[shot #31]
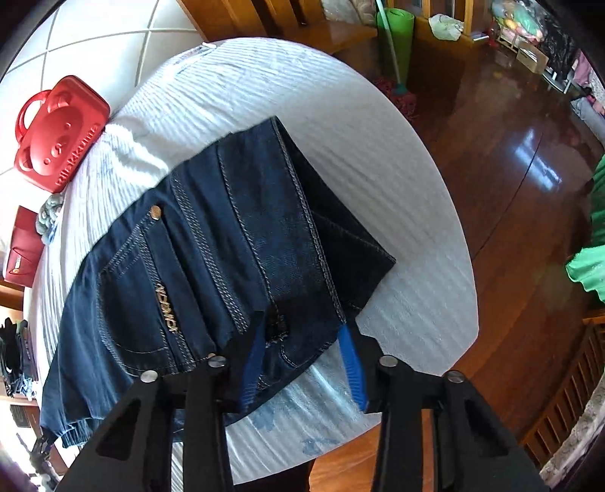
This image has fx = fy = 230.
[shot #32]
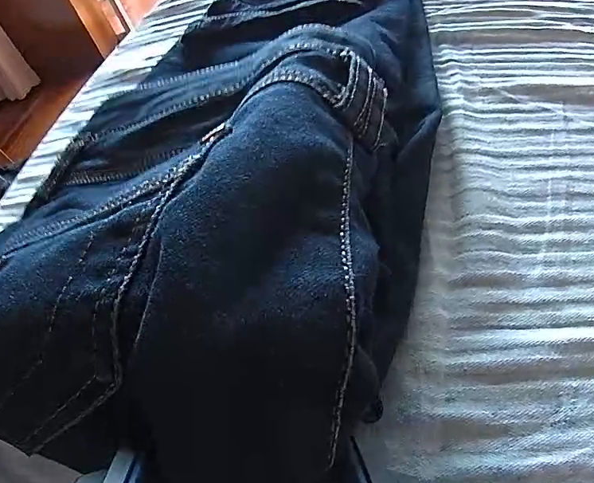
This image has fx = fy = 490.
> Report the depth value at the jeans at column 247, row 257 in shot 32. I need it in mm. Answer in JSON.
{"result_mm": 113}
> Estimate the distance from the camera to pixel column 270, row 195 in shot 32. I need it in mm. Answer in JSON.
{"result_mm": 123}
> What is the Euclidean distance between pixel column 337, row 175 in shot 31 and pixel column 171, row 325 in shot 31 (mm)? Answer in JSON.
{"result_mm": 166}
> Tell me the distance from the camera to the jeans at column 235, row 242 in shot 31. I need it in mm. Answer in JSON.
{"result_mm": 133}
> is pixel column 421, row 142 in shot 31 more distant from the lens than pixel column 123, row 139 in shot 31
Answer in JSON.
{"result": false}
